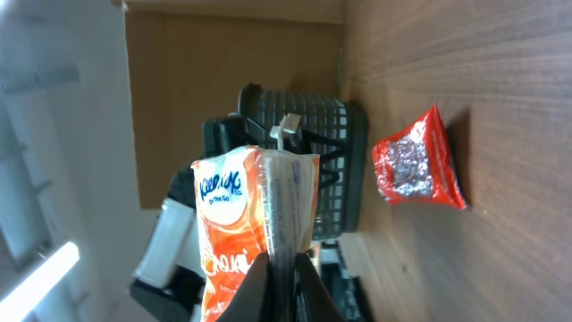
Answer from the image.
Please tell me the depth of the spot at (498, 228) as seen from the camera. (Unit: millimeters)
~243mm
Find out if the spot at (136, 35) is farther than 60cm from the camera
Yes
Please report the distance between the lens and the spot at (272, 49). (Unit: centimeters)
~94.3cm
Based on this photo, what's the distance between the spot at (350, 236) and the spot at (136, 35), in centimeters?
~92.2cm
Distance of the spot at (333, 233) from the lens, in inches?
~28.7in
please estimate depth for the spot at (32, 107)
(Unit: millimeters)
~2050mm
